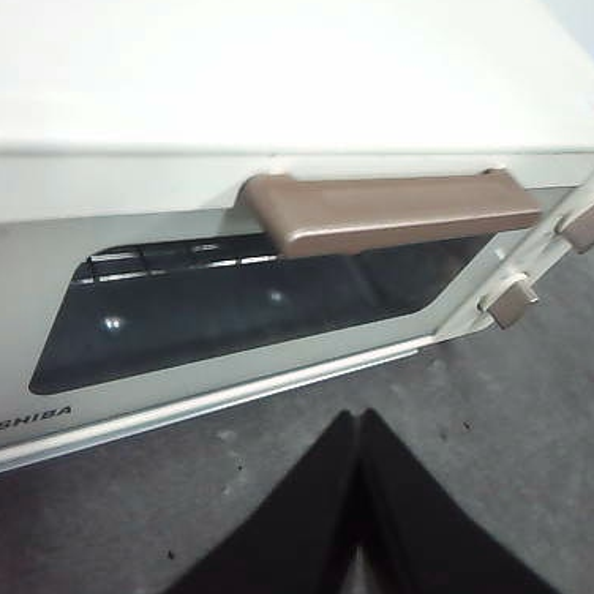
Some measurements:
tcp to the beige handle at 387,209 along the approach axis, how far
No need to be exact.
approximately 0.13 meters
